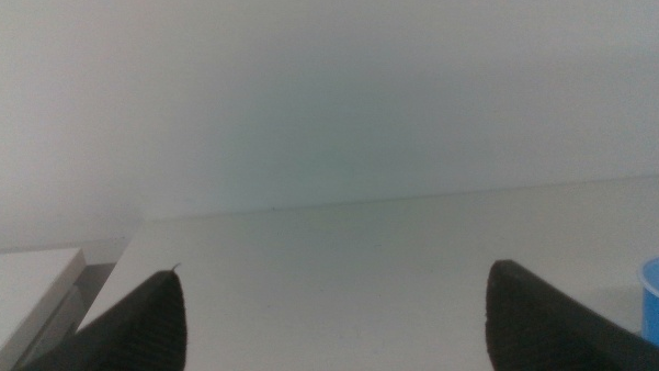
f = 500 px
**Question:** From the gripper's perspective, how far above or below its aim is the cup? Report lengths in centimetres.
**Answer:** Should be 14.7 cm down.

**Question:** Advance the TCP 9 cm along its approach direction: would it remain short of the cup? Yes or no?
**Answer:** yes

**Question:** How far do I shift left or right to line up with the cup? Report lengths in centimetres.
**Answer:** Just about 22.7 cm right.

